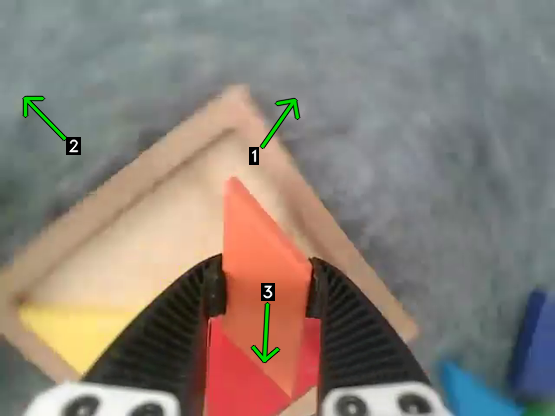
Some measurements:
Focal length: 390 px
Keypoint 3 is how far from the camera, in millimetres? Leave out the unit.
131

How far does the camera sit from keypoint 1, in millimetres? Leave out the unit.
145

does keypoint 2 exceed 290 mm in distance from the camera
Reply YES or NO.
NO

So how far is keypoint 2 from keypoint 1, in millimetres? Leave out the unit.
93

